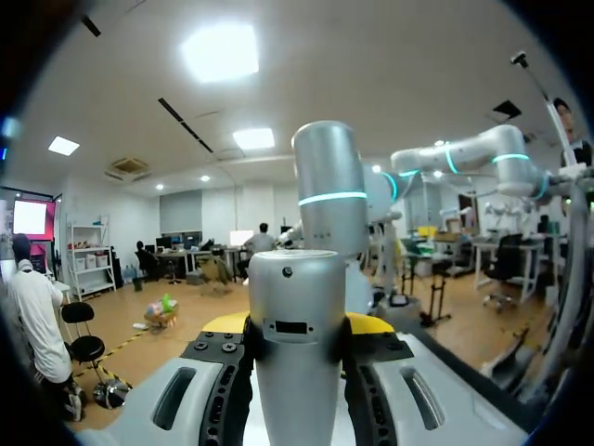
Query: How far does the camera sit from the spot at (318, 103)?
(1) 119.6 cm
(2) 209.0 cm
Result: 2
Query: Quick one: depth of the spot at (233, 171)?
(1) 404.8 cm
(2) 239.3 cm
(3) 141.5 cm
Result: 1
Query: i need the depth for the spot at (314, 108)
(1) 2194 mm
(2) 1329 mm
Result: 1
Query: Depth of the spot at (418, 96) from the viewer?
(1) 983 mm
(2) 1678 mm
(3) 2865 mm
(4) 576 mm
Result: 2
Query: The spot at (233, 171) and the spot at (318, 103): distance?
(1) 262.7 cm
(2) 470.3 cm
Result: 1
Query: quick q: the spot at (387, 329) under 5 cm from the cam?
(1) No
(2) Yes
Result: 1
